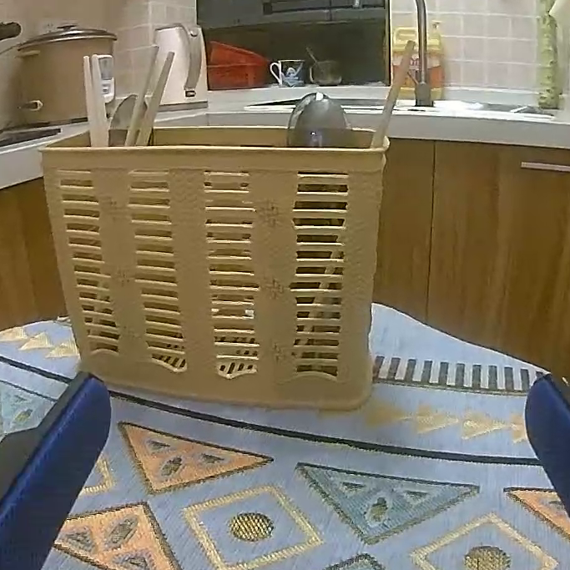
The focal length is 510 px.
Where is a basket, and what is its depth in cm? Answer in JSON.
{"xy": [214, 254], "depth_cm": 25.3}
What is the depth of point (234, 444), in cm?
24.9
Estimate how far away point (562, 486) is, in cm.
8.8
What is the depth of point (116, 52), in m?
1.51
